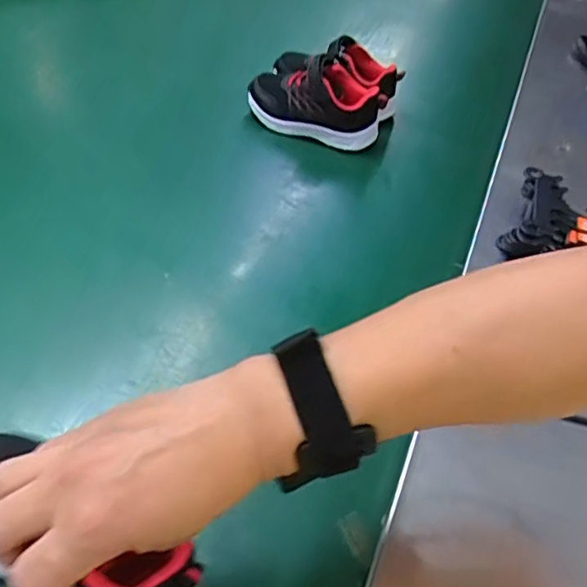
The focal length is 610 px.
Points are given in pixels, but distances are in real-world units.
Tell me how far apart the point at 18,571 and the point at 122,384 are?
0.640 feet

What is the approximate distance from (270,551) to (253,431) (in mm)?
133

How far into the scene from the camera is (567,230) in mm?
529

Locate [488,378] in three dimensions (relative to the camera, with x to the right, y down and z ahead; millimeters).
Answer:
(82, 36, 254)

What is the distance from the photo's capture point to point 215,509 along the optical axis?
0.256 m

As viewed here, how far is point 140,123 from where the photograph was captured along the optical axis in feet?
2.120

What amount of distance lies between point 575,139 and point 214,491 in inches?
35.78

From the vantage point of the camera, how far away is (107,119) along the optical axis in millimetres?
634

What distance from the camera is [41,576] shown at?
0.795 ft

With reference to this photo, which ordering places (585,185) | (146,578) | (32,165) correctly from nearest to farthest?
(146,578)
(32,165)
(585,185)

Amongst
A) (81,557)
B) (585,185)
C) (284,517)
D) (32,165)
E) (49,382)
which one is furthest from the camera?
(585,185)

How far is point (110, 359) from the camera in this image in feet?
1.462

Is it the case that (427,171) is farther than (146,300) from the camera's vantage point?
Yes

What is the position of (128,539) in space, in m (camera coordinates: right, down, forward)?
(-0.066, 0.099, 0.243)

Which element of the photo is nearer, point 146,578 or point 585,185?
point 146,578

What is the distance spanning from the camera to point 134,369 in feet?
1.450

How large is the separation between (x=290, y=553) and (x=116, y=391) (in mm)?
168

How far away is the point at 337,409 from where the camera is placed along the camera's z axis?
25.4 centimetres

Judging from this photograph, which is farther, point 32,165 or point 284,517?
point 32,165

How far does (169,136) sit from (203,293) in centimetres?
21.6

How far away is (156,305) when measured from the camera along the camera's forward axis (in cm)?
49.1

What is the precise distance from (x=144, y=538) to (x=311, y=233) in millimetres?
362

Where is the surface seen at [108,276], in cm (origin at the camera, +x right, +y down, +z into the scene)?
(-15.5, -1.4, 50.6)
